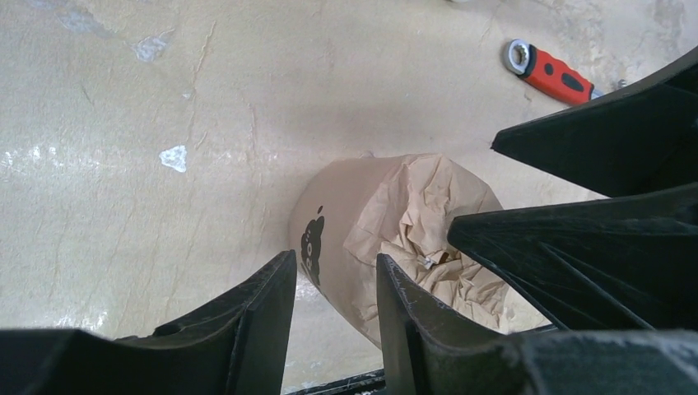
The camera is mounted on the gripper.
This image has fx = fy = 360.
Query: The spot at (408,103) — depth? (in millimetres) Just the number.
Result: 309
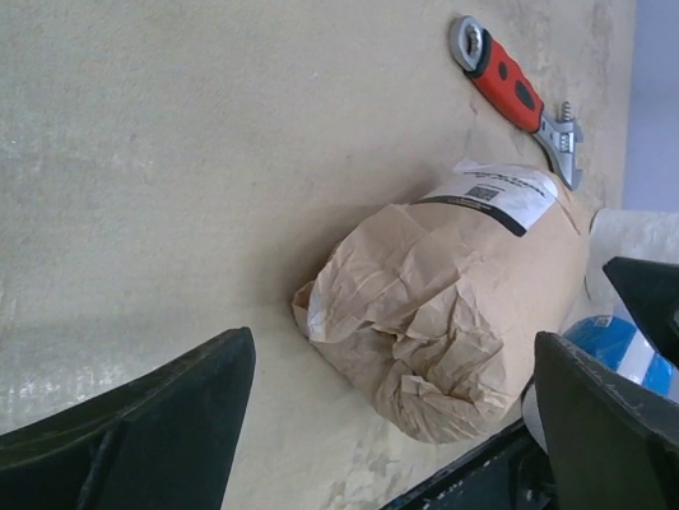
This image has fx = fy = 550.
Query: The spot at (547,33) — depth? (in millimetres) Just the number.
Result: 458
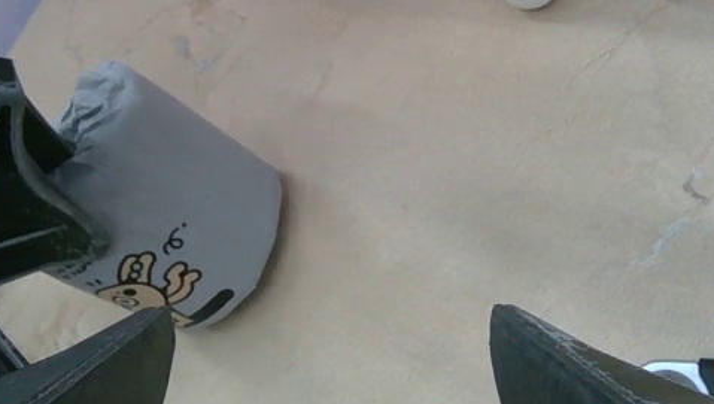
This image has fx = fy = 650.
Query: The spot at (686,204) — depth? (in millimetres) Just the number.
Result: 275
